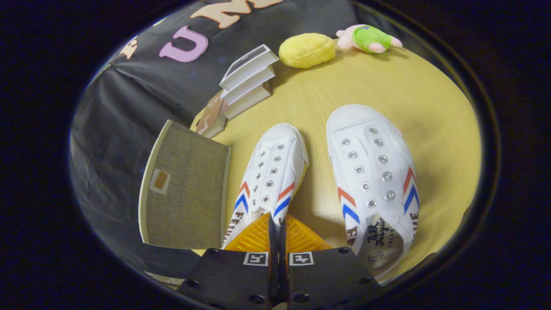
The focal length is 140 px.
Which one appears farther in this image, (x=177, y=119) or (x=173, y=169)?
(x=177, y=119)

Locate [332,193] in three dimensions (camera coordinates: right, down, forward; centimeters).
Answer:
(6.8, 4.8, 16.6)

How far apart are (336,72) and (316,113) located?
136mm

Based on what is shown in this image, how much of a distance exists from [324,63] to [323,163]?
0.956 feet

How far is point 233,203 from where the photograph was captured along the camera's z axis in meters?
0.255

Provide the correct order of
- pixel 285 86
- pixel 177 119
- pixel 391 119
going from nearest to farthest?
pixel 391 119
pixel 285 86
pixel 177 119

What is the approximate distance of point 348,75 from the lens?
8.16 inches

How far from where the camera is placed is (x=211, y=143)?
27.3 centimetres

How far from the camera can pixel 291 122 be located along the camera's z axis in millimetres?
247

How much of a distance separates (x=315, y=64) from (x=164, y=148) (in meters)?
0.383

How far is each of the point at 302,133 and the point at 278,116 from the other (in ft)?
0.260

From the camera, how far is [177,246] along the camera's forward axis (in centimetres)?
14.0

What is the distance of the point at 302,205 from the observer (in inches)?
7.21

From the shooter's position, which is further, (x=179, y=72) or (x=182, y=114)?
(x=182, y=114)

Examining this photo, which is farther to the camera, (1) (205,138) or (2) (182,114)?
(2) (182,114)

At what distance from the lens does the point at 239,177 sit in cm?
27.3

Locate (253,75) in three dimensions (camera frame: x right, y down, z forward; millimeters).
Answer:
(-59, -229, 272)

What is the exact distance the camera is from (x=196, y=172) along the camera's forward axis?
0.738ft

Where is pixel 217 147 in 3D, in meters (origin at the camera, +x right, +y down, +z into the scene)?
(-0.133, -0.034, 0.286)

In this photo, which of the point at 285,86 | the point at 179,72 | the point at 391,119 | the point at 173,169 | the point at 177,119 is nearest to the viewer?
the point at 391,119

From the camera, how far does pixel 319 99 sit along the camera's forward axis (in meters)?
0.229

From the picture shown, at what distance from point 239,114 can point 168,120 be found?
0.218 metres

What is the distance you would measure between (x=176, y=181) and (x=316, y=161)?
0.225 metres
